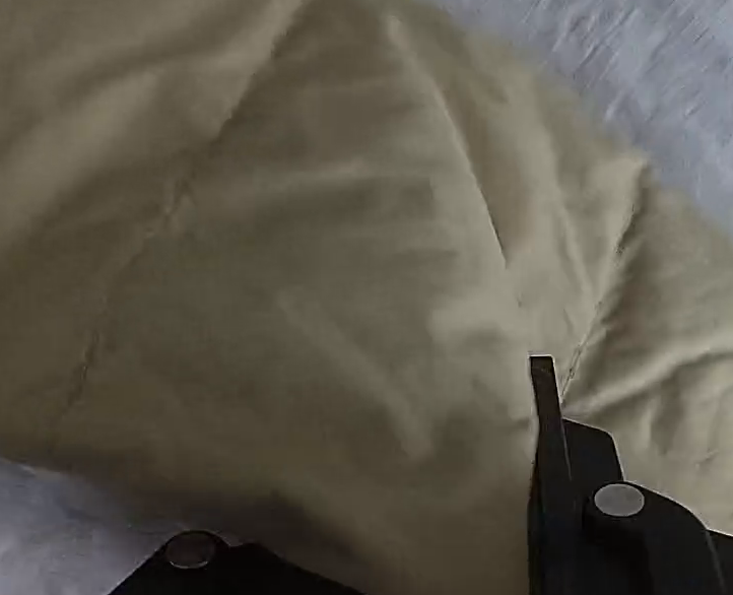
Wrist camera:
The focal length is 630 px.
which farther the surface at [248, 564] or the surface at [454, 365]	The surface at [454, 365].
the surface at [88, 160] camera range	4.1 inches.
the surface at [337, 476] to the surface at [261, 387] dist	0.8 inches.
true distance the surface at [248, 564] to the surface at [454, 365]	1.9 inches.
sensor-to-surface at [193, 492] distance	3.7 inches.
